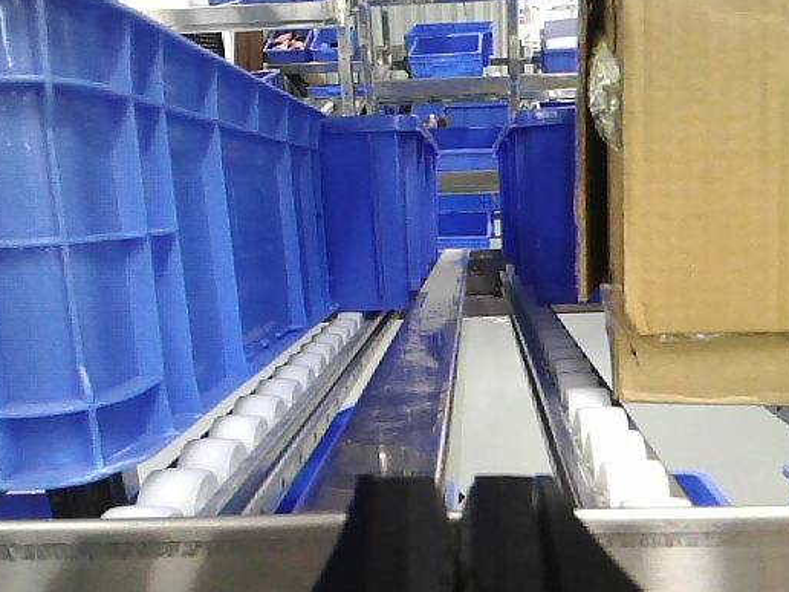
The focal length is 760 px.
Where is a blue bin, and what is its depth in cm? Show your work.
Position in the image: (378, 158)
Endpoints: (377, 117), (381, 309)
Apparent size = sqrt((381 - 377)^2 + (309 - 117)^2) = 192 px
Actual size: about 17.1 cm
Distance = focal length * actual size / apparent size = 760 * 17.1 / 192 = 67.7 cm
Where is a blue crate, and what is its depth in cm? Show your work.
Position in the image: (156, 239)
Endpoints: (148, 19), (148, 456)
Apparent size = 456 - 19 = 437 px
Actual size: about 16.5 cm
Distance = focal length * actual size / apparent size = 760 * 16.5 / 437 = 28.7 cm
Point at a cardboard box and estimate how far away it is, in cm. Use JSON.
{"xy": [762, 204], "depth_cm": 34.3}
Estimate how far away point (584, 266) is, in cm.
38.2
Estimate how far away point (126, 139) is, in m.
0.282
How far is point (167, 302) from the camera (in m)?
0.314
